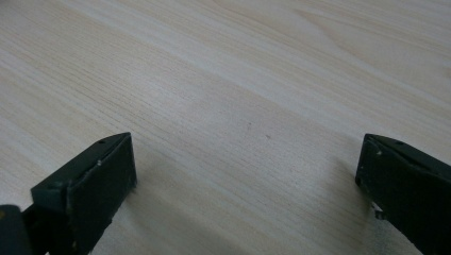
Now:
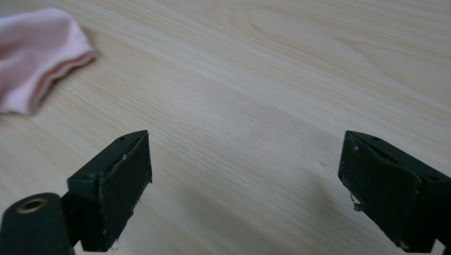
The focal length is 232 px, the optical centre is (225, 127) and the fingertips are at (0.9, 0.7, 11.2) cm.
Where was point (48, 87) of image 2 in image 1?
out of view
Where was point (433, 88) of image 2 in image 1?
[383, 61]
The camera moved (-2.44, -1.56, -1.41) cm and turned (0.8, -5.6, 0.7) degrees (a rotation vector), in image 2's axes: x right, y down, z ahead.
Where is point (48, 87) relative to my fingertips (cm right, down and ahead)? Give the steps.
In image 1: out of view, so can't triangulate
Estimated depth ≈ 16.3 cm
Right of the camera = (x - centre x) × depth / focal length = (48 - 225) × 16.3 / 232 = -12.4 cm
Down from the camera = (y - centre y) × depth / focal length = (87 - 127) × 16.3 / 232 = -2.8 cm
From the fingertips = (right, down, depth) - fingertips = (-12.4, -2.8, 16.3) - (0.9, 0.7, 11.2) = (-13.3, -3.5, 5.1) cm
Would the fingertips close on that exact spot? no
